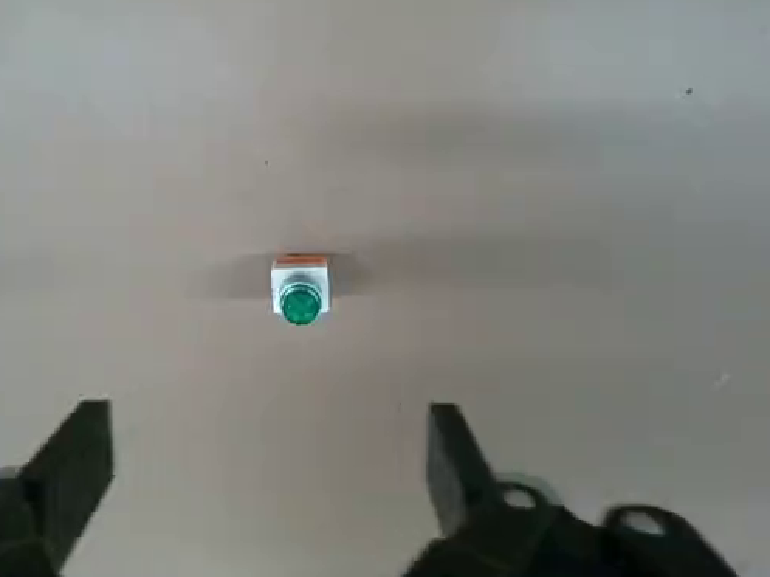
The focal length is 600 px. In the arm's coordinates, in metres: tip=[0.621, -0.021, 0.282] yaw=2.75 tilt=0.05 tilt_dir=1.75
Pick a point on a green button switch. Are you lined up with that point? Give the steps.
Green button switch: at (299, 298)
Spot straight below the gripper: (289, 228)
Offset right in the image ~ 0.007 m
Offset up in the image ~ -0.032 m
Image right, in the arm's axes = (cos(yaw), sin(yaw)) = (cos(2.75), sin(2.75)) = (-0.924, 0.382)
Image up, in the arm's axes = (-sin(yaw), cos(yaw)) = (-0.382, -0.924)
Move = offset right * image right + offset up * image up = 0.007 * (-0.924, 0.382) + (-0.032) * (-0.382, -0.924) = (0.006, 0.032) m
New position = tip + move = (0.621, -0.021) + (0.006, 0.032) = (0.627, 0.011) m
Length of the move = sqrt(0.006**2 + 0.032**2) = 0.033 m
Lined up (within 0.02 m)? 0.033 >= 0.02, so no
